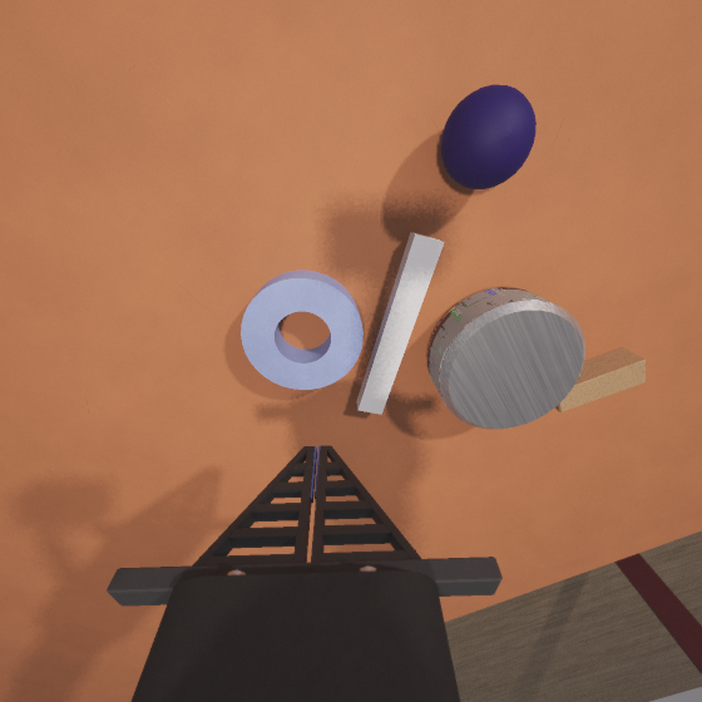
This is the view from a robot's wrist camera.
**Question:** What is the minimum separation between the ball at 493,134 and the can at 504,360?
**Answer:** ~0.056 m

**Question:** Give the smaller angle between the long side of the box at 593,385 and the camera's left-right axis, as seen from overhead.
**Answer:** ~23 degrees

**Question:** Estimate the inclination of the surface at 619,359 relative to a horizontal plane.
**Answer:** ~90 degrees

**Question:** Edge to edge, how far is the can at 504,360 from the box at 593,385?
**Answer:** ~0.005 m

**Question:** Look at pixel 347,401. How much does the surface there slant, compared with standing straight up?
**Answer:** ~90 degrees

